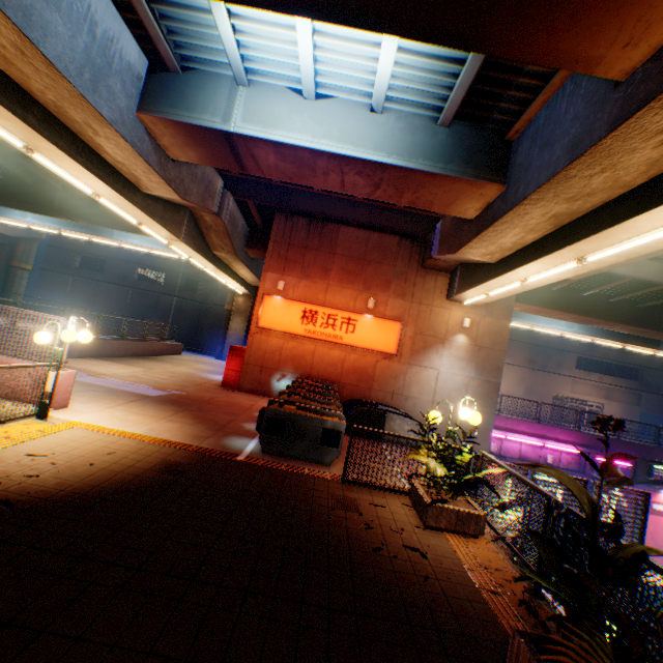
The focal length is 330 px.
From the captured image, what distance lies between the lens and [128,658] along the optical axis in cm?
258

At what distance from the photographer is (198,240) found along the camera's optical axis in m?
16.6

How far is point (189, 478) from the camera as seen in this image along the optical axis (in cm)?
578

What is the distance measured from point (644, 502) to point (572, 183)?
6881mm

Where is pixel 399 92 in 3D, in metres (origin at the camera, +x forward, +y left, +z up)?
(8.18, -1.67, 5.89)

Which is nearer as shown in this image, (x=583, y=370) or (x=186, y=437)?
(x=186, y=437)

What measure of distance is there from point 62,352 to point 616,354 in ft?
175

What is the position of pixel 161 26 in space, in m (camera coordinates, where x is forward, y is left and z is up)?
(7.56, 3.89, 6.96)

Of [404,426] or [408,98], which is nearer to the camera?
[408,98]

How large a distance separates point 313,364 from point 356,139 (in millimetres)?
9870

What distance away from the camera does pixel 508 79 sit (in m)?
7.13

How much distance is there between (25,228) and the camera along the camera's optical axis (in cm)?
2897

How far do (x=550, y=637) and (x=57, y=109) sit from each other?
12203 mm

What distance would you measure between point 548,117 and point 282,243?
11490 mm

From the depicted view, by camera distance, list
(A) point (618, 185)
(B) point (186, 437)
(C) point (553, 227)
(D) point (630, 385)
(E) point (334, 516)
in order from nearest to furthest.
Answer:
(E) point (334, 516) < (A) point (618, 185) < (B) point (186, 437) < (C) point (553, 227) < (D) point (630, 385)

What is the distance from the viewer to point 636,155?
18.0 feet

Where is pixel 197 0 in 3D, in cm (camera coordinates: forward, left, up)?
(679, 275, 677)

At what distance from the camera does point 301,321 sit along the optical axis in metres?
15.7

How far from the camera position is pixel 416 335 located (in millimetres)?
15938

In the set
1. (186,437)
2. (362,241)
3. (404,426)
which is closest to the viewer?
(186,437)

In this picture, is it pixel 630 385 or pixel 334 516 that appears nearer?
pixel 334 516

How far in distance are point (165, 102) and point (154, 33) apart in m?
1.37

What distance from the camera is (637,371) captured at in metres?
41.7
